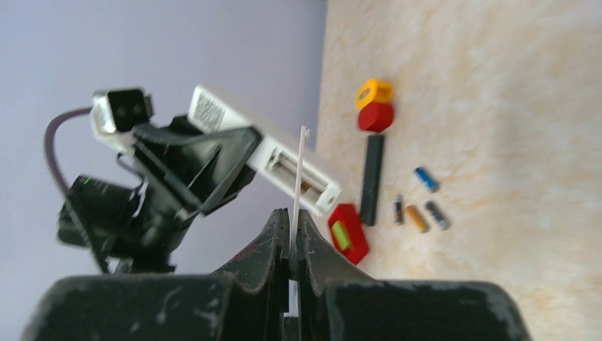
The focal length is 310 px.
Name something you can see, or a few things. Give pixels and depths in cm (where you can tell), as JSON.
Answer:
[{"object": "yellow ring", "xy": [373, 92]}, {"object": "remote control", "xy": [263, 153], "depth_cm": 24.8}, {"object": "thin white cover plate", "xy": [300, 170]}]

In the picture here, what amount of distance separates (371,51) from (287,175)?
39.5 cm

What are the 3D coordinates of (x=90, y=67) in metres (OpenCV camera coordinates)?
(-0.454, -0.226, 0.654)

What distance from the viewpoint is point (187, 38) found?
0.713m

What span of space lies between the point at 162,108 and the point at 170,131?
456 millimetres

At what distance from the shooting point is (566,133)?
252 mm

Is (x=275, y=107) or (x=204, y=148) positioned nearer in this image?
(x=204, y=148)

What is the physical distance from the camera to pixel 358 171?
1.868 ft

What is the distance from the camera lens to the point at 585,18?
24.6 cm

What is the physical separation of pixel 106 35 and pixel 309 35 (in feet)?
1.561

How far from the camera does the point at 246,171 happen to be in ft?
0.933

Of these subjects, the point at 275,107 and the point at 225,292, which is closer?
the point at 225,292

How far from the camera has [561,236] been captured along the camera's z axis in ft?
0.826

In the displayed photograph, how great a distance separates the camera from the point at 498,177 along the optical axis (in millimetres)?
307

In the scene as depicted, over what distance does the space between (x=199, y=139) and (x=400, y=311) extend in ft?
0.812

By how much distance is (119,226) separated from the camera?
311mm

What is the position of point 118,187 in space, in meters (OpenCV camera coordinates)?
(-0.192, 0.015, 0.319)

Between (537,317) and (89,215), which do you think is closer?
(537,317)
